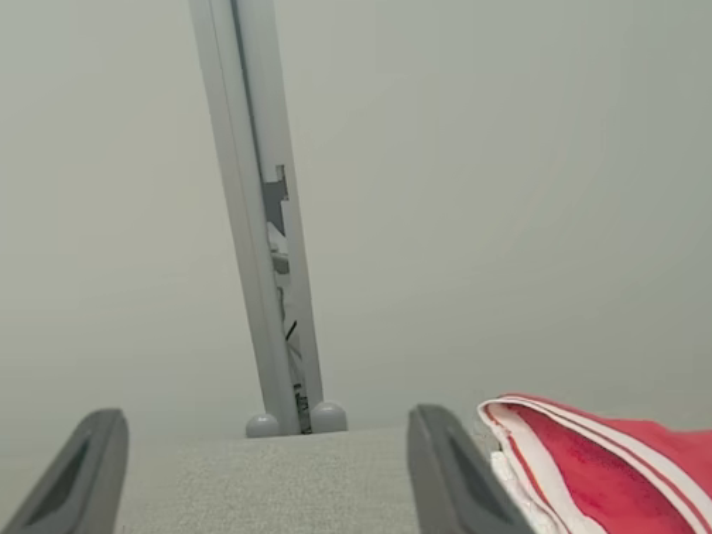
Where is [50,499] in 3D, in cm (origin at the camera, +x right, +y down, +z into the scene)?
(-3.8, 2.8, 7.9)

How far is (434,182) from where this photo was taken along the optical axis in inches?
27.13

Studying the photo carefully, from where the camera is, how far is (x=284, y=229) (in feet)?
2.302

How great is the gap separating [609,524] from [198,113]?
0.516m

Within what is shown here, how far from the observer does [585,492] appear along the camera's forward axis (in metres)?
0.306

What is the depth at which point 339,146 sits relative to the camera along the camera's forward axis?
680 mm

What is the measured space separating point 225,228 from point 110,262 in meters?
0.124

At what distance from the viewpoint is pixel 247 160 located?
2.223 feet

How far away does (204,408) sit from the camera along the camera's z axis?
736mm

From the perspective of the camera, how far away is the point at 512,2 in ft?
2.131

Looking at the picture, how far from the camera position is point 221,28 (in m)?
0.648

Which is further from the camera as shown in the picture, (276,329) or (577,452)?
(276,329)

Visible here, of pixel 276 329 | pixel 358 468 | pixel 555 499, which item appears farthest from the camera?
pixel 276 329

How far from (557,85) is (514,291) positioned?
0.624 ft

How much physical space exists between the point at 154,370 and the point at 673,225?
1.729 ft

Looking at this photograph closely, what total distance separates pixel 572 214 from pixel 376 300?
0.199 m

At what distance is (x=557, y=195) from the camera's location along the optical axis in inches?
27.27

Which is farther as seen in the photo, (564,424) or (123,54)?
(123,54)

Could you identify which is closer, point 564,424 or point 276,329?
point 564,424

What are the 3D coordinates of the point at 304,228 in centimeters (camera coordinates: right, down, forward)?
(-5.2, -3.7, 70.0)

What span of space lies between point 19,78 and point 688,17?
0.590m

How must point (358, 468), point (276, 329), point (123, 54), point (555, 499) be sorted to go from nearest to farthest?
point (555, 499)
point (358, 468)
point (123, 54)
point (276, 329)

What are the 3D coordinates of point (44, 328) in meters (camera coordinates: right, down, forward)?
(-0.331, 0.063, 0.704)
